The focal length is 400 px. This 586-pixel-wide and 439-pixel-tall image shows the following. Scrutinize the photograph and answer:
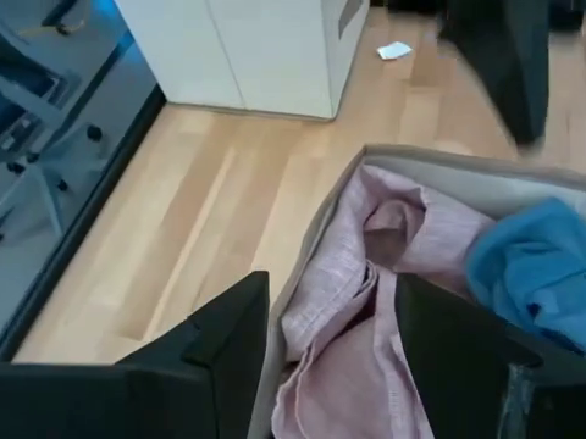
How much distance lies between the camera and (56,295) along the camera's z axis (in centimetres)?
49.0

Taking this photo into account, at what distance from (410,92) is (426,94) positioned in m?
0.024

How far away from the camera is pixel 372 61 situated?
65.4 centimetres

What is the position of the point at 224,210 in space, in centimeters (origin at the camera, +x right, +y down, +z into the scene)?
(-9.3, -1.2, 52.9)

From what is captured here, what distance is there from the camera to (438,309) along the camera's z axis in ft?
0.259

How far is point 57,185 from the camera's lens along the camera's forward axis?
1.815m

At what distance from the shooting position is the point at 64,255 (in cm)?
51.1

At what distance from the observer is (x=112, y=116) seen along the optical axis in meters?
2.105

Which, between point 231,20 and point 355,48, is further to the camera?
point 355,48

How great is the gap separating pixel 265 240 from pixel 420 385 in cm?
41.5

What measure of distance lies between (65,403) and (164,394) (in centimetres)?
1.0

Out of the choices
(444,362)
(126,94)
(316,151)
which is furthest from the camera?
(126,94)

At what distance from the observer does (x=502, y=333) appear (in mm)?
69

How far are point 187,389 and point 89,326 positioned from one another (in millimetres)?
483

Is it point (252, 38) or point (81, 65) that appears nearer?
point (252, 38)

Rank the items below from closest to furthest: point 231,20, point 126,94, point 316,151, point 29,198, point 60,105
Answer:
point 231,20
point 316,151
point 60,105
point 29,198
point 126,94

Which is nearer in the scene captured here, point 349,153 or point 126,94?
point 349,153

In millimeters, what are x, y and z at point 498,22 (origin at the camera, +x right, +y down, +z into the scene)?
(88, -84, 170)

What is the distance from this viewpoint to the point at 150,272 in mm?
491

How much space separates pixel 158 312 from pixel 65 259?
16.1 centimetres

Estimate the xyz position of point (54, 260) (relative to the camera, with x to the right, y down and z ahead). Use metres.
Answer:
(-0.312, 0.054, 0.507)

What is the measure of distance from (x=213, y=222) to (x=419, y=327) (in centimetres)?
45.5

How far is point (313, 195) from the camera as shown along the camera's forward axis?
1.718ft
